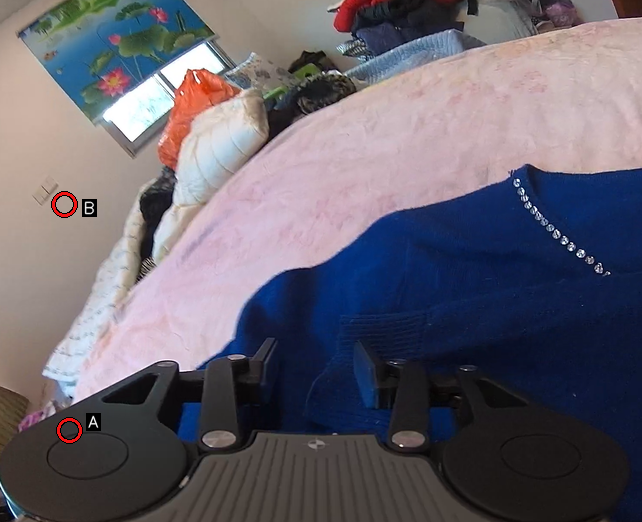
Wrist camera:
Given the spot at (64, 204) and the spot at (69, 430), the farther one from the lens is the spot at (64, 204).
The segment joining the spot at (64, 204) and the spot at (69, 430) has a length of 2.35 m.
